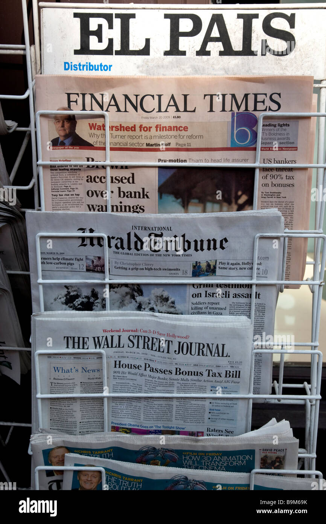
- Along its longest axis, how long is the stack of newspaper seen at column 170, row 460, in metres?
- 0.360 m.
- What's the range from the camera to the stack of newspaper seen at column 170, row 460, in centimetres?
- Around 65.2 cm.
